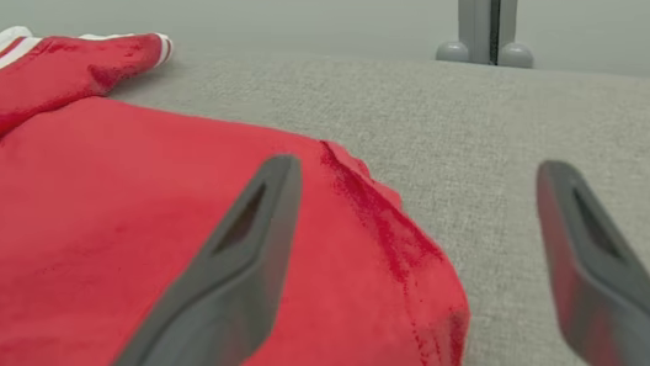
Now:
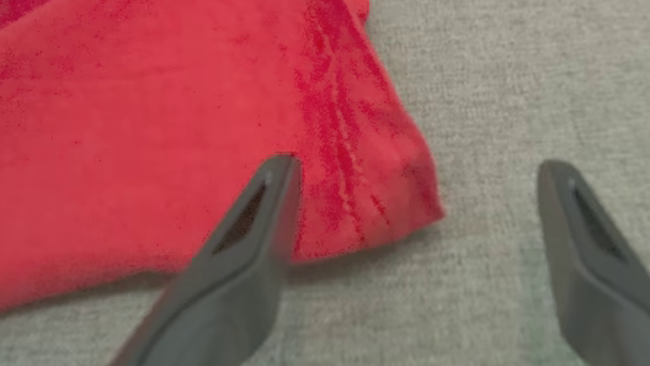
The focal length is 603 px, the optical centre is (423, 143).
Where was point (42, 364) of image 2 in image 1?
out of view
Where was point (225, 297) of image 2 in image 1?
on the gripper
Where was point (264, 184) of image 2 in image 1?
on the gripper
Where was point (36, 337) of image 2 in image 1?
out of view
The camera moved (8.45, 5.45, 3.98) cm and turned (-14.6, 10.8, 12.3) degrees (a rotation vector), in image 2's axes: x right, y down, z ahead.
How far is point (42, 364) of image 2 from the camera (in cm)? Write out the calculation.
In image 1: out of view, so can't triangulate
Estimated depth ~ 10.8 cm
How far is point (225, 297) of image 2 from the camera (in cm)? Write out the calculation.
In image 1: it moves with the camera, so can't triangulate
Estimated depth ~ 7.7 cm
